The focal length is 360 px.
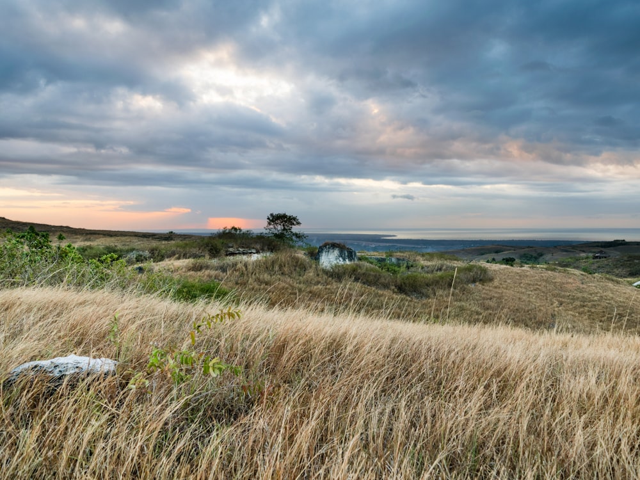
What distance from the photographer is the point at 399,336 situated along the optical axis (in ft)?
14.9

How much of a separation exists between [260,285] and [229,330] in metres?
11.7

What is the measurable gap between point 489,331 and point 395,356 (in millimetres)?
3786

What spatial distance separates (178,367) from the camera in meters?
2.61

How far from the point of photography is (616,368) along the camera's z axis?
154 inches

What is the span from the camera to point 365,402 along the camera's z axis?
248 cm

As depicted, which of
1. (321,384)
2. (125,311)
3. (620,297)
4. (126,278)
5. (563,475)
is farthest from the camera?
(620,297)

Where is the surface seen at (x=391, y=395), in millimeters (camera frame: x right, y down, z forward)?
(551, 1202, 2791)

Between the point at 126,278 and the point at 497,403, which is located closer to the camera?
the point at 497,403

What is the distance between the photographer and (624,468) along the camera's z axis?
215 centimetres

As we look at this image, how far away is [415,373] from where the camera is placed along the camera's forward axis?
3.34 m

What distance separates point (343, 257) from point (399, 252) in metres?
13.8

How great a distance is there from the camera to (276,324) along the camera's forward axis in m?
4.41

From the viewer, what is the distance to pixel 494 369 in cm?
350

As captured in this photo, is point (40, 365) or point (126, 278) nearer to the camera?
point (40, 365)

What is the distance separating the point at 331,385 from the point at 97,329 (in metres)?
2.36

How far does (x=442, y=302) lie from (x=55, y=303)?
15.7m

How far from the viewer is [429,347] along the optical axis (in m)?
4.10

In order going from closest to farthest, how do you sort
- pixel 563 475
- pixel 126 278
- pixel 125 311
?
pixel 563 475 < pixel 125 311 < pixel 126 278

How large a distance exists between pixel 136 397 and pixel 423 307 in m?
15.0

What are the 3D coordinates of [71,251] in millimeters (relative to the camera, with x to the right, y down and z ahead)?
(-6202, 279, 9023)

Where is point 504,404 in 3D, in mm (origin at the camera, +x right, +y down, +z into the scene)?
(1391, 1241, 2725)

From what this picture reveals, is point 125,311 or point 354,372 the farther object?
point 125,311
